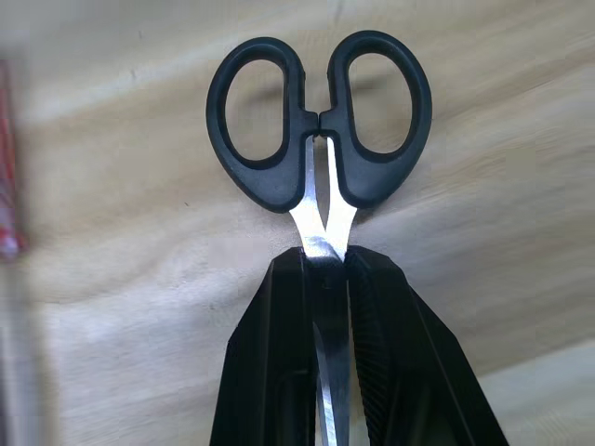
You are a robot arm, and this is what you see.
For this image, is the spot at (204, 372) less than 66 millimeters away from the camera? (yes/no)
no
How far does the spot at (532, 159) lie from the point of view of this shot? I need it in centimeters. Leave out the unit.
11.4
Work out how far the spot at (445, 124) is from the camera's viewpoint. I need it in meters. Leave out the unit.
0.117
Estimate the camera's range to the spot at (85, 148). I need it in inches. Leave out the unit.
5.0
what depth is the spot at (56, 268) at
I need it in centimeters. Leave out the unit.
12.0
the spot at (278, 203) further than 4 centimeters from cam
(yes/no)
yes
